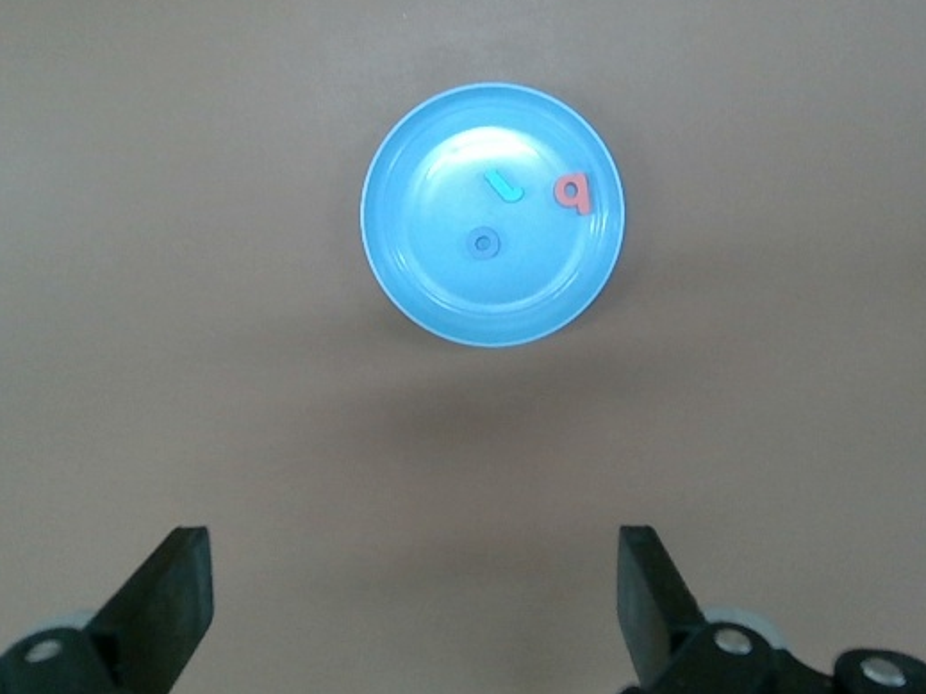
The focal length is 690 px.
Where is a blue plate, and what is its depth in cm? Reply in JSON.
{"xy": [420, 273], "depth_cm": 54.5}
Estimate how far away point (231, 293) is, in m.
0.564
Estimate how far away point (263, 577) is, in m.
0.607
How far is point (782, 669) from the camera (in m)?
0.100
